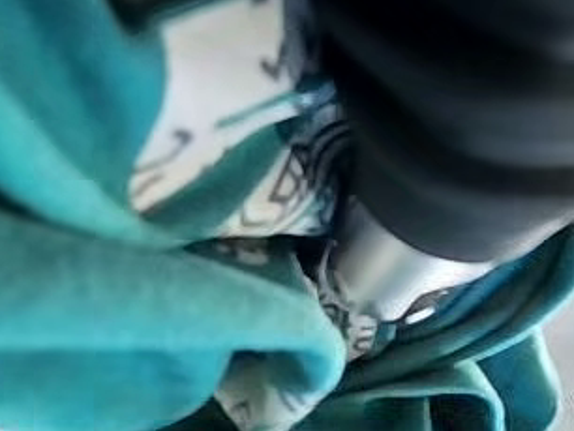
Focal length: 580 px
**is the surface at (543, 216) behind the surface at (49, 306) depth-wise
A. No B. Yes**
B

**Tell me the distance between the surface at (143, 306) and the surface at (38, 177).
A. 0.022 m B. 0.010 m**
A

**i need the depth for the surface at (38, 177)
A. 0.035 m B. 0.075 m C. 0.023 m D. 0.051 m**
B

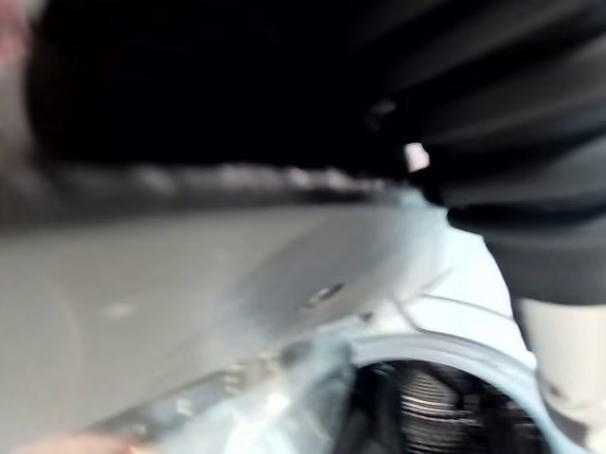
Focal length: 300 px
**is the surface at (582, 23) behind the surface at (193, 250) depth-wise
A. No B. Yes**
A

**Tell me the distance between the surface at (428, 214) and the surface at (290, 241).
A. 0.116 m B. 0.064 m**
B

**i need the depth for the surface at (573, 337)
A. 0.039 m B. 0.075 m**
B

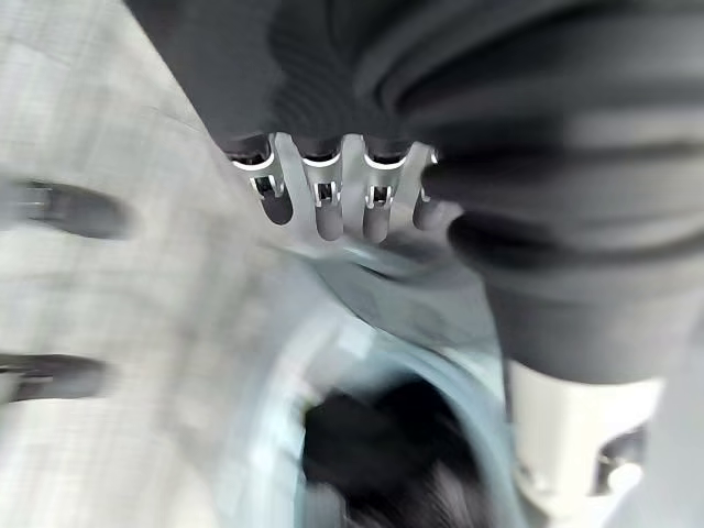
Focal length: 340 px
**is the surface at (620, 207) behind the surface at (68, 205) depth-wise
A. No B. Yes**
A

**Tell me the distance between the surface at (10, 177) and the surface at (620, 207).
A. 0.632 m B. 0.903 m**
A

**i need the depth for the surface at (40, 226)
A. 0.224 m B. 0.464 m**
B

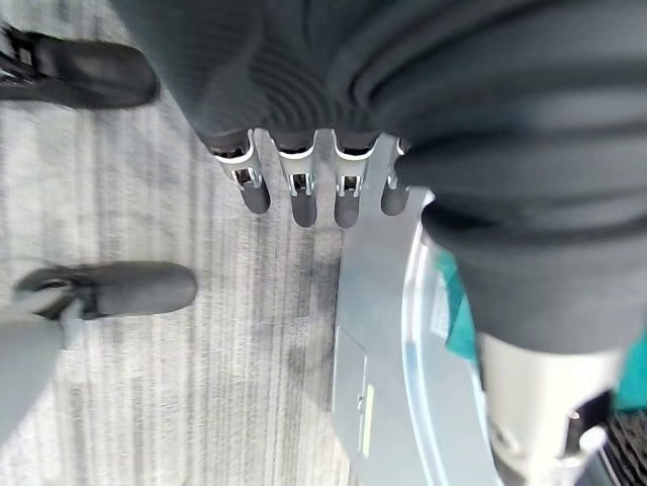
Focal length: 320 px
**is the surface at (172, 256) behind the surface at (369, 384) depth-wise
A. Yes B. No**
A

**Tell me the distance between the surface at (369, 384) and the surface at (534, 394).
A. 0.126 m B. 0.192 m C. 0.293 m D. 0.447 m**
C

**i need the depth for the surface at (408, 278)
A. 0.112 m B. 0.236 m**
B

